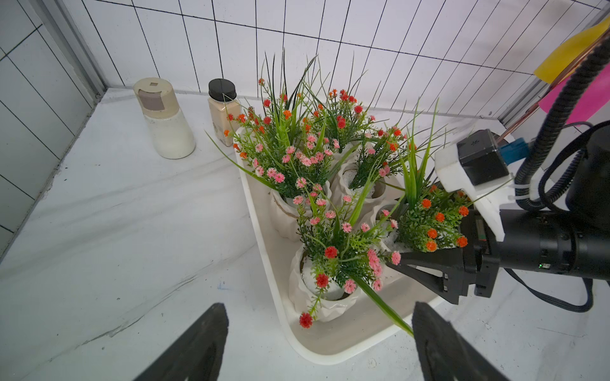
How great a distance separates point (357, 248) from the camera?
187 millimetres

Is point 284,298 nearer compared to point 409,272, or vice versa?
point 409,272

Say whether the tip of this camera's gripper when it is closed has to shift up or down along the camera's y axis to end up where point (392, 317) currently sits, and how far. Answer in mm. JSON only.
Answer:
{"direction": "down", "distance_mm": 50}

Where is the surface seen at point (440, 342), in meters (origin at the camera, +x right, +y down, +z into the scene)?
(0.042, 0.048, 0.073)

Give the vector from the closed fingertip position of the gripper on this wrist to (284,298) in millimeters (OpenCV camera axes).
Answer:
(-42, 84, 191)

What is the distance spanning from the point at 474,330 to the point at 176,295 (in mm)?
426

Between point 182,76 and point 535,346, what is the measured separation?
0.81m

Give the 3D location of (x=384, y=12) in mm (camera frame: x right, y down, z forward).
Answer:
(147, -361, 461)

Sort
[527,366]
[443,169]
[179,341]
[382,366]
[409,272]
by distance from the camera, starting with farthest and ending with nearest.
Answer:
[527,366] → [382,366] → [409,272] → [443,169] → [179,341]

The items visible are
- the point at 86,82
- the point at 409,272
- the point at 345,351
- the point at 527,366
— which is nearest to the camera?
the point at 345,351

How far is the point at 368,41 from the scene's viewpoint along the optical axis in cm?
49.9

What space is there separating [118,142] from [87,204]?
4.65 inches

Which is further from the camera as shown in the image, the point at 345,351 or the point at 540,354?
the point at 540,354

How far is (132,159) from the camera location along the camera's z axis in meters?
0.35

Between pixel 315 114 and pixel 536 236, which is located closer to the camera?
pixel 536 236

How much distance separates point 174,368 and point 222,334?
1.23 inches

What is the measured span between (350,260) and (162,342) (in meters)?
0.23

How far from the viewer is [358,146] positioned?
0.995ft

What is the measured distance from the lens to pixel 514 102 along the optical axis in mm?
726

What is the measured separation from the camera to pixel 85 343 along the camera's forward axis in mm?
226

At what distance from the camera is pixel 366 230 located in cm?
19.6

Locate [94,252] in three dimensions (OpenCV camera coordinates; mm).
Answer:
(-280, 73, 270)

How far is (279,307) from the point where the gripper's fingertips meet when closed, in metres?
0.14

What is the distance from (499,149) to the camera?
6.50 inches

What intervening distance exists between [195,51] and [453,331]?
0.58 metres

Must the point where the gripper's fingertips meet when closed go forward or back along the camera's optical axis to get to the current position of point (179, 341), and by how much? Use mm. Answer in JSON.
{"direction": "back", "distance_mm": 25}

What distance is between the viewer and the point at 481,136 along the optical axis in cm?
17.5
